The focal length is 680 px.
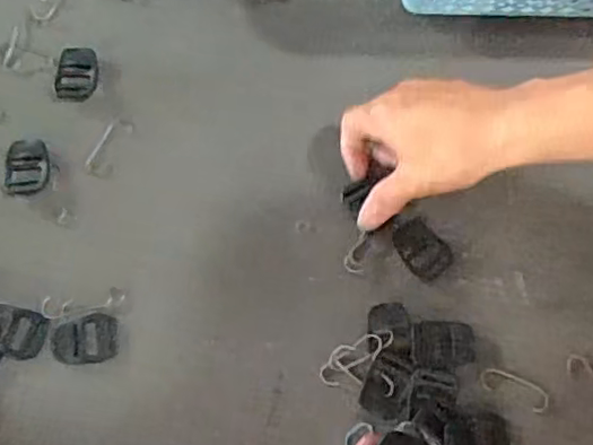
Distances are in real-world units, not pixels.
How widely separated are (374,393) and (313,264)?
8.8cm

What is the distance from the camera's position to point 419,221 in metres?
0.439

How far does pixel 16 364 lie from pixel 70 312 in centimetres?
4.4

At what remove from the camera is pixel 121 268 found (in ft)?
1.451

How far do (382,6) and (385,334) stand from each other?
0.236 meters

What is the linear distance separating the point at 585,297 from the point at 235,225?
0.227 metres

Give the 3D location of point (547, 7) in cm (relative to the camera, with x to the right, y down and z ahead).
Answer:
(17.1, -14.7, 46.1)

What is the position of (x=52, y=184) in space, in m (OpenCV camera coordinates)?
(-0.162, -0.025, 0.460)

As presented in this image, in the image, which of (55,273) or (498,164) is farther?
(55,273)

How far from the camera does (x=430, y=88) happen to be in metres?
0.385

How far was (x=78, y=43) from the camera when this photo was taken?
1.597ft

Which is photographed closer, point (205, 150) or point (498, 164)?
point (498, 164)

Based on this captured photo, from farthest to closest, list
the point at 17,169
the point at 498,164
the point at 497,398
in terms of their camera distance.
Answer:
the point at 17,169 > the point at 497,398 > the point at 498,164

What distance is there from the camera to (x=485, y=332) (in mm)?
418

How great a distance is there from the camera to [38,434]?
41.8cm

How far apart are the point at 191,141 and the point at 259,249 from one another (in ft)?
0.294

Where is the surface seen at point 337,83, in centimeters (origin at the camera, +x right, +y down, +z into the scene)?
(2.8, -9.7, 47.7)

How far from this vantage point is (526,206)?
441mm

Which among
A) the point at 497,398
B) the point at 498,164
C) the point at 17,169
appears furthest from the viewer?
the point at 17,169

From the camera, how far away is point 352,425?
15.96 inches

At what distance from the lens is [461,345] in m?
0.416

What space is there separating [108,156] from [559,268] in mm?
304

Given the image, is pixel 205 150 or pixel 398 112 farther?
pixel 205 150
